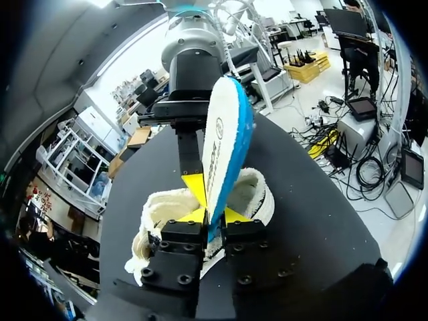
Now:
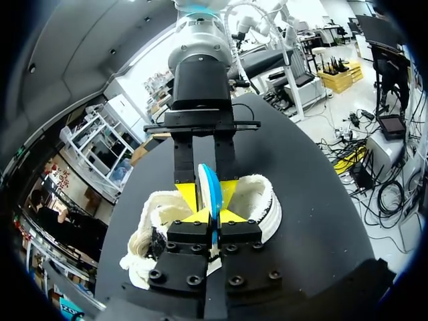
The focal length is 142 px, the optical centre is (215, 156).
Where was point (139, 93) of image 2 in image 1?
[108, 103]
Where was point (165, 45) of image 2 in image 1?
[132, 51]
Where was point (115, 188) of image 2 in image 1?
[96, 204]
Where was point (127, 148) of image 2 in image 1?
[102, 161]
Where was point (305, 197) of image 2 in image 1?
[283, 177]
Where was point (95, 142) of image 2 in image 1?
[71, 159]
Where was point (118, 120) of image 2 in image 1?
[90, 133]
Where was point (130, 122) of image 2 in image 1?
[102, 134]
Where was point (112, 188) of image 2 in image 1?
[94, 204]
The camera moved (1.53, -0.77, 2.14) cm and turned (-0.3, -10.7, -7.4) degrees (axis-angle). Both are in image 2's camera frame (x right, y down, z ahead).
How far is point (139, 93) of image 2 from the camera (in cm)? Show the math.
In image 1: (108, 103)
Lens distortion: too large to triangulate
Estimated depth ~ 412.3 cm
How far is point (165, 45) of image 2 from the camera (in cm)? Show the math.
In image 1: (132, 51)
Lens distortion: too large to triangulate
Estimated depth ~ 324.2 cm
